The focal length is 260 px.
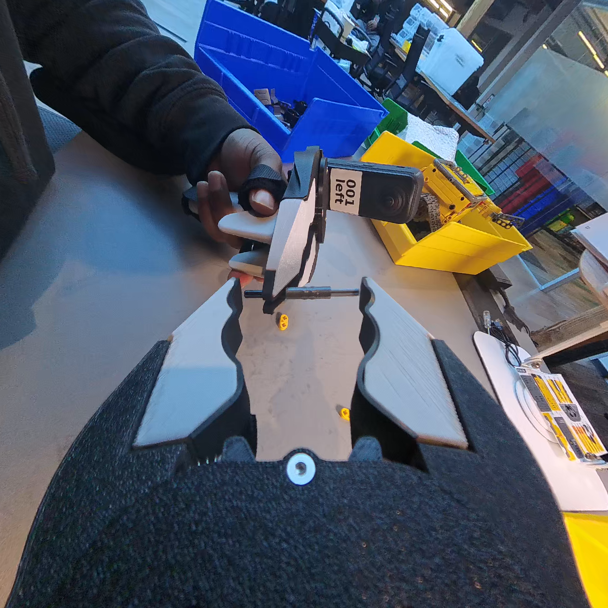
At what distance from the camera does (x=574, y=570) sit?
42mm

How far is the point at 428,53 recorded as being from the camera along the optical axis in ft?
10.729

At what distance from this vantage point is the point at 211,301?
111mm

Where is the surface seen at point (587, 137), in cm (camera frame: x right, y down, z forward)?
(374.9, -219.6, 337.3)

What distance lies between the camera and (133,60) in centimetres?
22.1

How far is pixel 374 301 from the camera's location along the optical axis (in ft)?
0.369

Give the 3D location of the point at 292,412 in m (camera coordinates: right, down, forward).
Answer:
(-0.009, 0.087, 0.203)

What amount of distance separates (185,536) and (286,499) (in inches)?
0.68

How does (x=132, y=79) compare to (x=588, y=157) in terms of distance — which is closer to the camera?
(x=132, y=79)

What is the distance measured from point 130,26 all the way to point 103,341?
270 millimetres

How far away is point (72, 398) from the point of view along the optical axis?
0.147m

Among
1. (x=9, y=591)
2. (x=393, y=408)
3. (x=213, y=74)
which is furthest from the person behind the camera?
(x=213, y=74)

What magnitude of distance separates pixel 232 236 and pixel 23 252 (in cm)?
14.0

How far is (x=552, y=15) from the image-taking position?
4.101 m

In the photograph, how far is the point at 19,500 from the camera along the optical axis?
120 mm

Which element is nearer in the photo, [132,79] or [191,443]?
[191,443]

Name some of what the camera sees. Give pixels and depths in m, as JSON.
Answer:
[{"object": "printed instruction sheet", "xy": [562, 411], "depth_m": 0.402}, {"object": "blue bin", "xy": [289, 85], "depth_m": 0.538}, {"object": "yellow bin", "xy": [460, 243], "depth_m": 0.389}]

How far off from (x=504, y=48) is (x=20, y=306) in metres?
7.549
